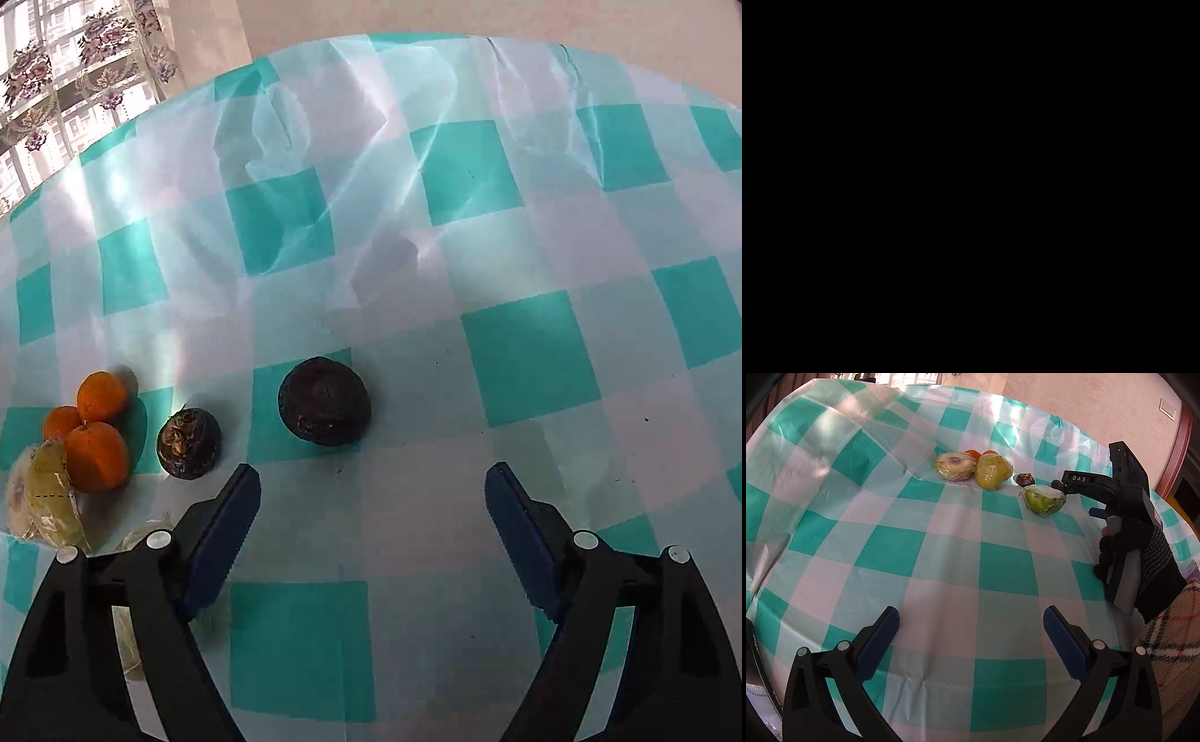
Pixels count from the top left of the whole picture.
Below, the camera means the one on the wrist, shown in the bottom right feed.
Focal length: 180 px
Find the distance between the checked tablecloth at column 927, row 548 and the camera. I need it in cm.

About 15.7 cm

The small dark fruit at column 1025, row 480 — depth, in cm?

About 28.1 cm

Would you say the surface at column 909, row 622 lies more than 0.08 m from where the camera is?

Yes

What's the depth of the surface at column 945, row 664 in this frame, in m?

About 0.099 m

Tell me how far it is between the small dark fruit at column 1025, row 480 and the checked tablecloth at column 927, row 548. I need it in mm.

About 228 mm

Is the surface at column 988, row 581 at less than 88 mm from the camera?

No

